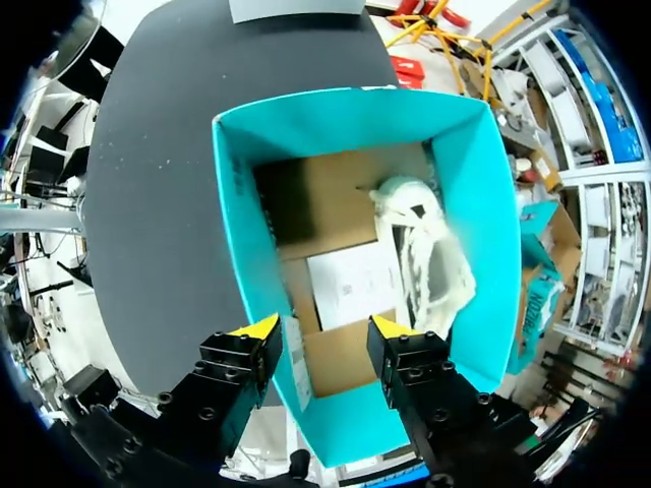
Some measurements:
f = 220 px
Prompt: Which is nearer in depth, the teal shoebox located at [236, 203] or the point at [483, 337]?
Response: Closer: the teal shoebox located at [236, 203]

Prompt: is the point at [168, 193] nearer to camera compared to the point at [388, 112]
(yes/no)
Response: No.

Prompt: how far the point at [157, 355] from the teal shoebox located at [236, 203]
Response: Somewhere around 36.5 centimetres.

